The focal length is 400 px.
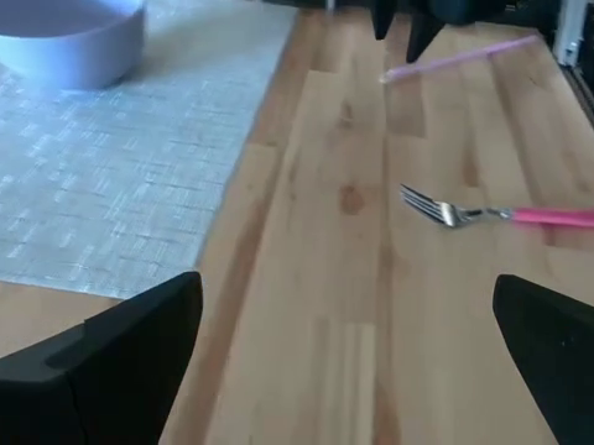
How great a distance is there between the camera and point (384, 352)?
0.247 m

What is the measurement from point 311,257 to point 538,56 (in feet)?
1.537

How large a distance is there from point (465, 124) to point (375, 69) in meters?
0.133

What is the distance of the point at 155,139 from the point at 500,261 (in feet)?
1.032

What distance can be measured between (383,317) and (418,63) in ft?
1.187

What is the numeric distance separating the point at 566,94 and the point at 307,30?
335 millimetres

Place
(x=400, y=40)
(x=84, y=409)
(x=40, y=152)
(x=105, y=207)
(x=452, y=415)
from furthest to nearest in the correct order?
(x=400, y=40), (x=40, y=152), (x=105, y=207), (x=452, y=415), (x=84, y=409)

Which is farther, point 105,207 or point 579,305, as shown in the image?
point 105,207

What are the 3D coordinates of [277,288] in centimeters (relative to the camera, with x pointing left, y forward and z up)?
(1.3, 27.6, -4.5)

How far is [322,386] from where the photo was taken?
0.764 feet

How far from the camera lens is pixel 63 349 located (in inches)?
2.60

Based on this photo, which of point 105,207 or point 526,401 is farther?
point 105,207

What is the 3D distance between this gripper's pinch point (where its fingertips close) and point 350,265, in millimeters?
184

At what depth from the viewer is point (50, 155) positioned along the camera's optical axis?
0.357 m

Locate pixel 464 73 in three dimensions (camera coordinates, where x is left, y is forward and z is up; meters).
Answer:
(-0.207, 0.483, 0.184)

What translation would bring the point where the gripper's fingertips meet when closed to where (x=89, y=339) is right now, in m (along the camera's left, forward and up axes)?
(0.051, -0.039, 0.000)

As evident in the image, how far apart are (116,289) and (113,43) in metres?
0.238

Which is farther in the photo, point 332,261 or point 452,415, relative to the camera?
point 332,261

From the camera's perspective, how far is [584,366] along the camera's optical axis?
0.073 m

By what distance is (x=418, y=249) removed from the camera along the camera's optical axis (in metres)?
0.302

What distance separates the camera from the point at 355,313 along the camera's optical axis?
0.265 metres

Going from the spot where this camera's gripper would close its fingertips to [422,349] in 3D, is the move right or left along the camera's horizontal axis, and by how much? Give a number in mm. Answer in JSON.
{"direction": "right", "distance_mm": 63}

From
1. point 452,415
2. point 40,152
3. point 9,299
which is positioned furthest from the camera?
point 40,152

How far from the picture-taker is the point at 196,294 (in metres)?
0.104

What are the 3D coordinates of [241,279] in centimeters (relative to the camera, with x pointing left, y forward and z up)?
(3.8, 28.0, -4.0)

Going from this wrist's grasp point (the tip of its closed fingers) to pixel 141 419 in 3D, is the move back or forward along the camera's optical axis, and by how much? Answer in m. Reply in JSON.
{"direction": "back", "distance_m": 0.030}

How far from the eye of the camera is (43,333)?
0.251 metres
